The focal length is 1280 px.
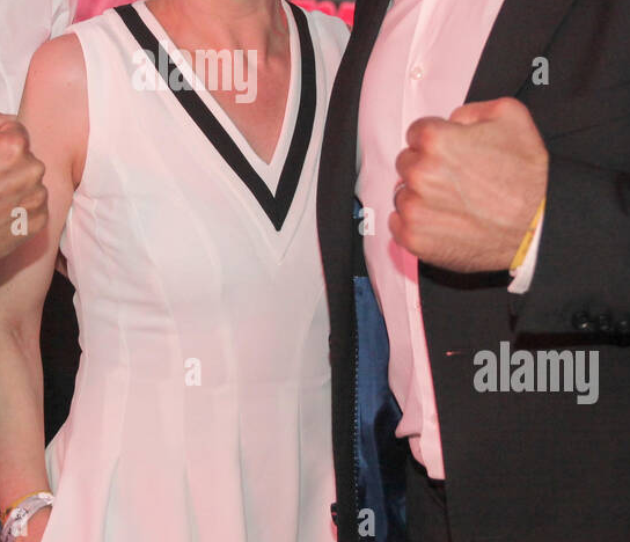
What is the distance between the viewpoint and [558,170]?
1.22m

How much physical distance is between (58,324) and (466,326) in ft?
3.15

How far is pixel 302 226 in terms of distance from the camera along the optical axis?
1795 mm

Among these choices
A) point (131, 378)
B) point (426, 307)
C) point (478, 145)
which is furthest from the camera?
point (131, 378)

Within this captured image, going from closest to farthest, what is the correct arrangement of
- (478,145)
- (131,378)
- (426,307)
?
(478,145), (426,307), (131,378)

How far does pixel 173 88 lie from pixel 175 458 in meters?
0.51

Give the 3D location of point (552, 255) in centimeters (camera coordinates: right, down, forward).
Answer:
(22, -2, 121)

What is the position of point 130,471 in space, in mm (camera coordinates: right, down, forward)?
(-254, 274, 1782)

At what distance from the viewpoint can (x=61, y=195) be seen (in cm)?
178

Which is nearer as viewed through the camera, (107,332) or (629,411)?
(629,411)

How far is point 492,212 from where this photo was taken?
3.97ft

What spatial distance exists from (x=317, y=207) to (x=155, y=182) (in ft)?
0.80

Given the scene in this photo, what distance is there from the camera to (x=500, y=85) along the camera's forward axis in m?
1.37

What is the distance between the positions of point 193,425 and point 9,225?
475 millimetres

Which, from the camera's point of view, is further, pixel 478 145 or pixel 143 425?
pixel 143 425

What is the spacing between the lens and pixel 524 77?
136 cm

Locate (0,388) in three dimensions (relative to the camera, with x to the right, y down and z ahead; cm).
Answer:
(-45, 17, 185)

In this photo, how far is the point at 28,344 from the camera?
73.8 inches

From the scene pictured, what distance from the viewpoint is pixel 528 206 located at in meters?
1.22

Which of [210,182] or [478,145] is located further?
[210,182]

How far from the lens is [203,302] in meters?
1.76

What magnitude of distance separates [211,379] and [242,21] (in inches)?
21.0

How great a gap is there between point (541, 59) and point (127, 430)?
2.57 feet
